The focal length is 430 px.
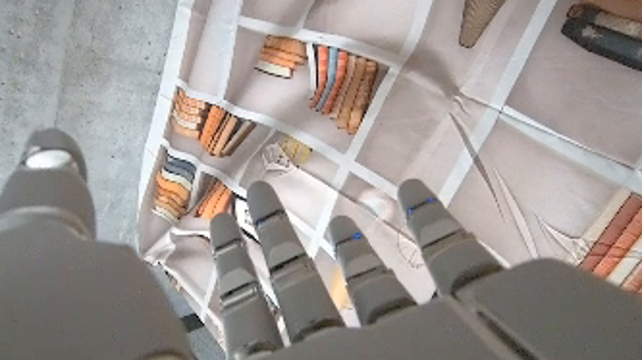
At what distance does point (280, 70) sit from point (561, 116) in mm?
435

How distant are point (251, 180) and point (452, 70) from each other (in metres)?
0.369

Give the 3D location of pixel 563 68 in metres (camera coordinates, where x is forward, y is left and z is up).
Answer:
(0.557, -0.272, 0.114)

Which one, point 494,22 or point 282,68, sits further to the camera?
point 282,68

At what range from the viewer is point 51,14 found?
2.618 feet

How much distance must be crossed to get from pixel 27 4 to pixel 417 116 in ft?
2.363

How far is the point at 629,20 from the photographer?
1.735ft

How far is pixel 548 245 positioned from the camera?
0.562 meters

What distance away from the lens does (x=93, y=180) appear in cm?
107.3

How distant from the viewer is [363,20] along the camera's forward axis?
0.702 meters

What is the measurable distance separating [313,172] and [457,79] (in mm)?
243

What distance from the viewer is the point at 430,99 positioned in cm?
64.4

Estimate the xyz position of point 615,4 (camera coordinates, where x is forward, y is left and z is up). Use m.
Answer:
(0.534, -0.308, 0.169)

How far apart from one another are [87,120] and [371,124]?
0.699 m

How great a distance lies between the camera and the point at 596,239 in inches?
21.19

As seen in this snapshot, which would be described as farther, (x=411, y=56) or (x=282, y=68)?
(x=282, y=68)

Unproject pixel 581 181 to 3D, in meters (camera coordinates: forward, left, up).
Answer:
(0.546, -0.290, -0.005)

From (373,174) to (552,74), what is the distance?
24.4 centimetres

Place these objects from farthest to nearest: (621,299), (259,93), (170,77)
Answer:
(170,77)
(259,93)
(621,299)

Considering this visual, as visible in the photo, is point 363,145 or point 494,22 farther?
point 363,145

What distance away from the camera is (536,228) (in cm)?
57.0

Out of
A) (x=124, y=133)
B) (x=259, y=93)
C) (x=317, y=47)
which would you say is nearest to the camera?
(x=317, y=47)

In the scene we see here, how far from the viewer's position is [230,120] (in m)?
0.871
